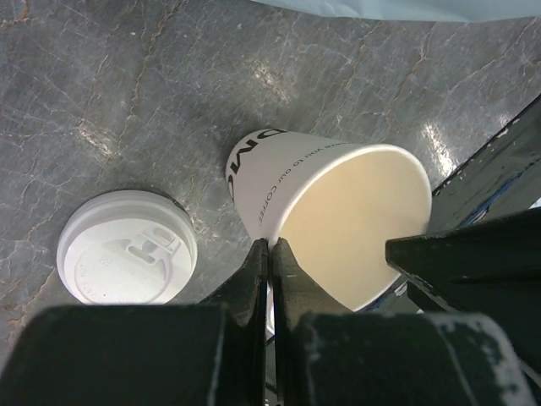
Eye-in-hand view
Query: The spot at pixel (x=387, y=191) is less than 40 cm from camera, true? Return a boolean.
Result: true
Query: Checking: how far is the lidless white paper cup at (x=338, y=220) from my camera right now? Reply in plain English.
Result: The camera is 20 cm from the lidless white paper cup at (x=338, y=220).
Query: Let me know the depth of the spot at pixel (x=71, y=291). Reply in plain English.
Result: The spot at pixel (x=71, y=291) sits about 21 cm away.
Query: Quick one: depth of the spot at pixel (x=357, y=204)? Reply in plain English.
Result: About 20 cm.
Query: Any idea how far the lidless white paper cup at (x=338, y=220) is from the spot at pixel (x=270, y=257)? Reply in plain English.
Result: Just about 9 cm.
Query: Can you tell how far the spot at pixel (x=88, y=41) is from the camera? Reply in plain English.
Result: 18 cm.
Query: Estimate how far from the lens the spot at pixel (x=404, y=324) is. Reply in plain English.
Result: I'd estimate 3 cm.
